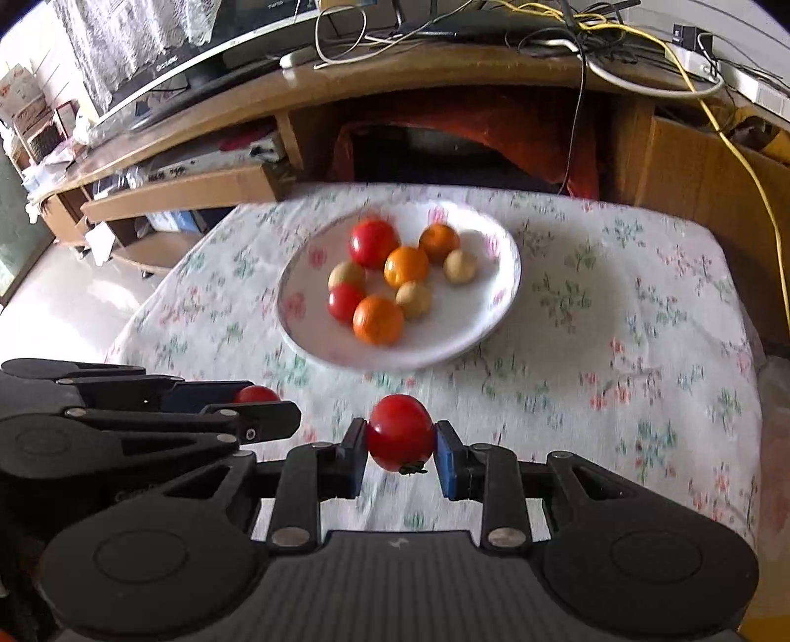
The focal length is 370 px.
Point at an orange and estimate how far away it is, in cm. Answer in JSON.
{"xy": [376, 315], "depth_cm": 23.9}
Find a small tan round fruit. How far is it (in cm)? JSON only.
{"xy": [415, 297], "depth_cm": 25.3}
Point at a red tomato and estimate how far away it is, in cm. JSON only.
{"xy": [401, 437], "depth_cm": 13.4}
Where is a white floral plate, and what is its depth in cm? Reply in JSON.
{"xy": [464, 313], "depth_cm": 25.9}
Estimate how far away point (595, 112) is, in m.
0.424
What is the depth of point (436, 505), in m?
0.195
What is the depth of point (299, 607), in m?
0.040
